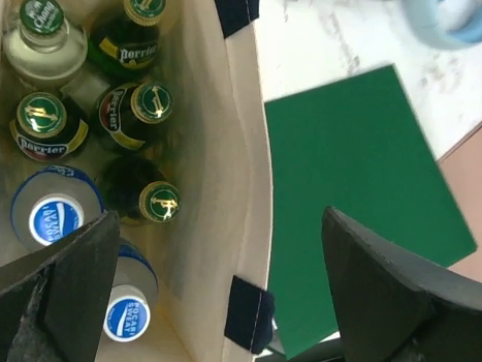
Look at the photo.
- Can you confirm the Chang bottle at (44, 48) lies to the right of the end effector?
- nope
- what sideways move puts the gripper in line with the blue label at (127, 317)? In centimetres, please. Reply in plain English.
- Should be 5.8 cm to the left.
- How far does the arm still need to advance before the fingertips are even with the Chang bottle at (44, 48)? In centimetres, please. Reply in plain English.
- 17.1 cm ahead.
- What's the sideways correction so the jaws line up with the green Perrier bottle at (129, 115)? In centimetres, please. Reply in plain English.
- From here, 6.9 cm to the left.
